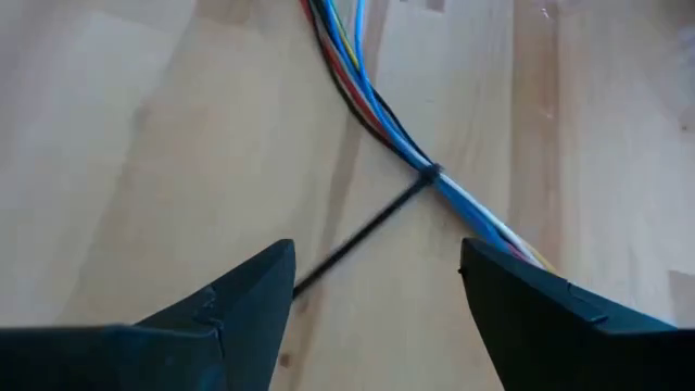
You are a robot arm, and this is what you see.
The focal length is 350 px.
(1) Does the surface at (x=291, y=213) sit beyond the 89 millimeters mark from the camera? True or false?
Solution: True.
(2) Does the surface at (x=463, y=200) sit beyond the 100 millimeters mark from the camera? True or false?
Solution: True.
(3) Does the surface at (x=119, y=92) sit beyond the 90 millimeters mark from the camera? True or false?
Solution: True.
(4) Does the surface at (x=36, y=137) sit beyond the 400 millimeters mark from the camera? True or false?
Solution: False.
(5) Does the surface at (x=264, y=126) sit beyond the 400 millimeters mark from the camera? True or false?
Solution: False.
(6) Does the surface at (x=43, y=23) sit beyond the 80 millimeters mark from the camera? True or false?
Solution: True.
